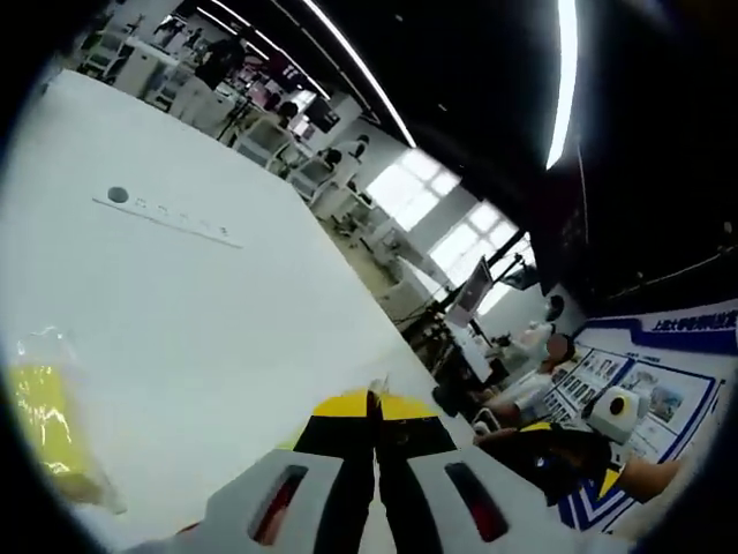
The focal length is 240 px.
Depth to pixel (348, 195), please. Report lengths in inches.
Around 166.3 in.
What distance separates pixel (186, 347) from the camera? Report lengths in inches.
Somewhere near 7.2 in.
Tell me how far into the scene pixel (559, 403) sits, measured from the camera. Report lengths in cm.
Around 189.1 cm.
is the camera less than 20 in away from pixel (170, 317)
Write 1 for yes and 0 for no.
1
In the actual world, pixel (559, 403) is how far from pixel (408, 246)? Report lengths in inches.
I get 154.4 in.
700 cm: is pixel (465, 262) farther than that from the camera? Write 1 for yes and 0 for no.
0
